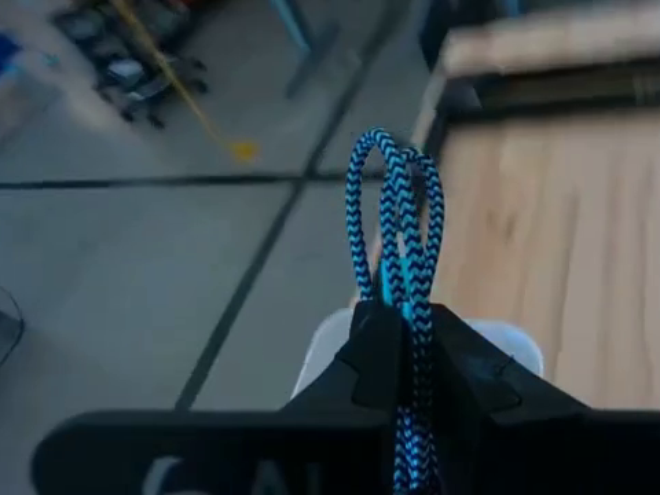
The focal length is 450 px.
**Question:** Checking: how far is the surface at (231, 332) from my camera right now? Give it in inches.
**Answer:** 67.8 in

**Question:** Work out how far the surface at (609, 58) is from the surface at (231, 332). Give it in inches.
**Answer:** 59.2 in

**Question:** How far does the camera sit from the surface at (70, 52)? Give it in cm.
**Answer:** 309.5 cm

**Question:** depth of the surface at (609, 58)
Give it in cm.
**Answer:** 51.9 cm

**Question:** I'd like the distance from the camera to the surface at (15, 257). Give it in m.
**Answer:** 2.960 m

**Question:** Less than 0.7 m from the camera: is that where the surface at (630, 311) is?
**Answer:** yep

